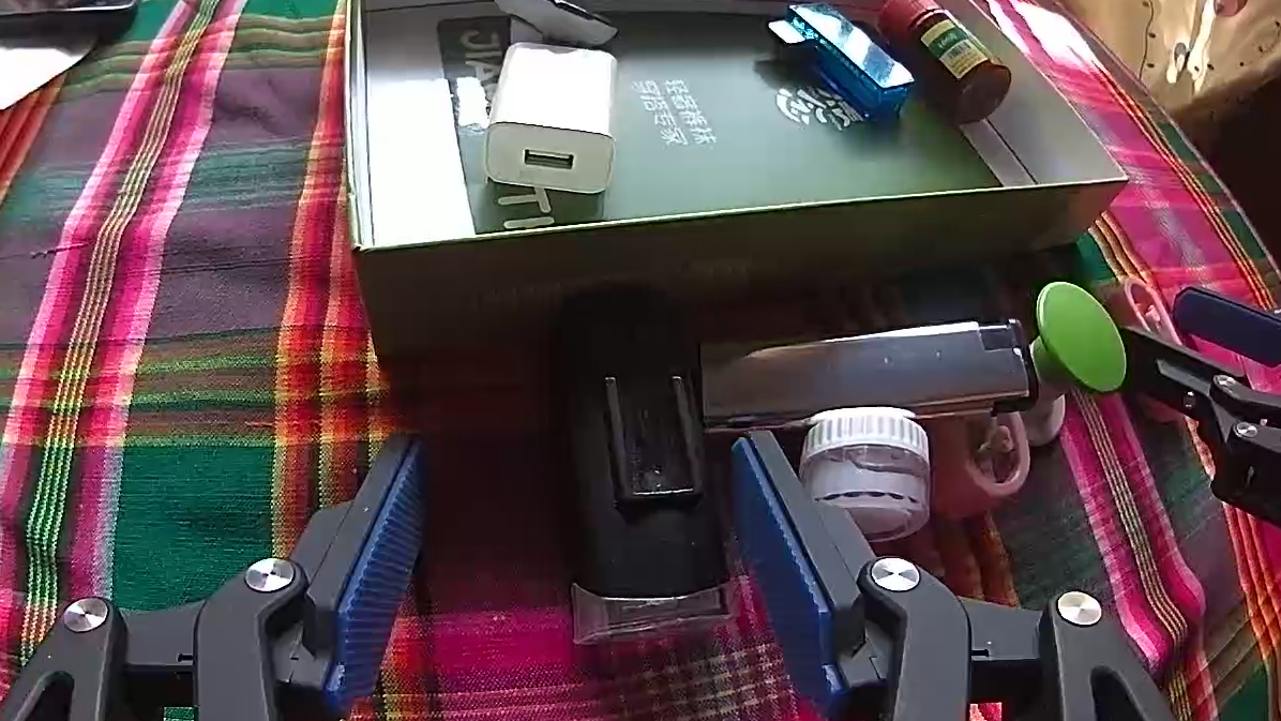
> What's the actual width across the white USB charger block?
30 millimetres.
